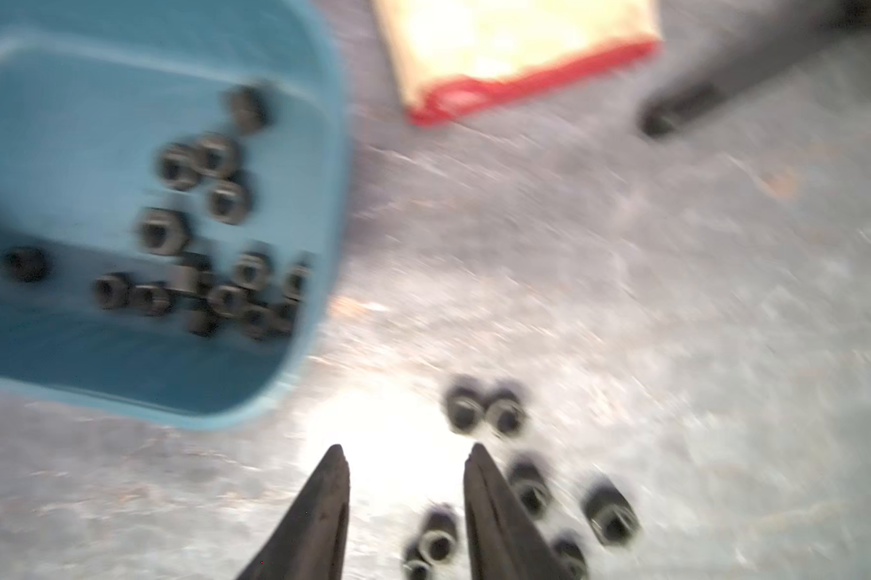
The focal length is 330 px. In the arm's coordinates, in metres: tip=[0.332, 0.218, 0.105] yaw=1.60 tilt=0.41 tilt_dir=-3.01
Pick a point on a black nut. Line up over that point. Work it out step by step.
Black nut: pixel (163, 232)
Going straight down, the gripper lands at: (410, 366)
Gap right in the picture ≈ -0.135 m
Gap up in the picture ≈ 0.069 m
Picture right, in the arm's axes = (cos(yaw), sin(yaw)) = (cos(1.60), sin(1.60)) = (-0.029, 1.000)
Picture up, in the arm's axes = (-sin(yaw), cos(yaw)) = (-1.000, -0.029)
Move = gap right * picture right + gap up * picture up = -0.135 * (-0.029, 1.000) + 0.069 * (-1.000, -0.029) = (-0.065, -0.137) m
Goal = tip + move = (0.332, 0.218) + (-0.065, -0.137) = (0.267, 0.081) m
Length of the move = sqrt((-0.065)^2 + (-0.137)^2) = 0.152 m
Lined up before the move (within 0.02 m)? 0.152 >= 0.02, so no
